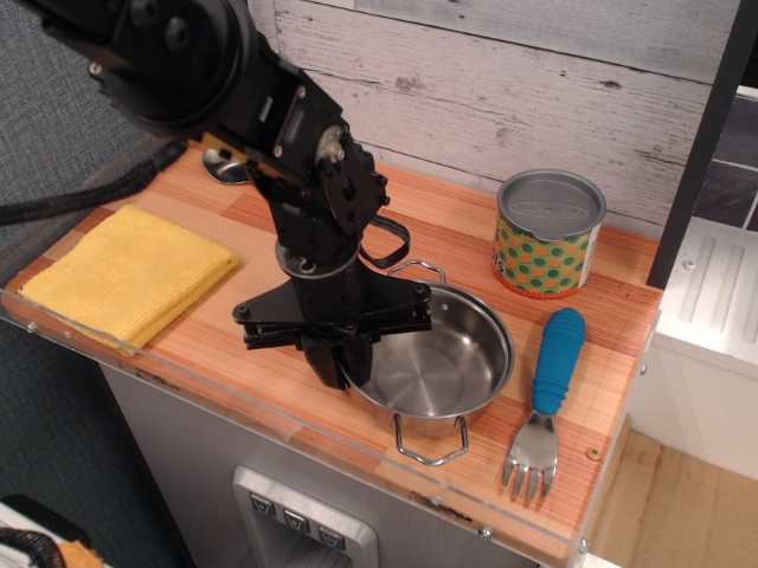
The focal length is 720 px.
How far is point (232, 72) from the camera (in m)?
0.210
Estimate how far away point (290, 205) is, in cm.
30.9
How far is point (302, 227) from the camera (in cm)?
31.6
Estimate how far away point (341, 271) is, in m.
0.331
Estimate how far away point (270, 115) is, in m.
0.255
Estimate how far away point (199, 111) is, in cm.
21.2
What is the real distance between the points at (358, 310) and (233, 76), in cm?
17.6
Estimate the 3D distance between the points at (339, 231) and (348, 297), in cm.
4.4
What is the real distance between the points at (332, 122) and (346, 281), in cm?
9.0
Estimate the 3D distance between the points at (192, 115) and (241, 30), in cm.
3.0
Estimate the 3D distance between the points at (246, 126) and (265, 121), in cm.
1.4
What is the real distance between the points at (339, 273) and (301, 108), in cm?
9.4
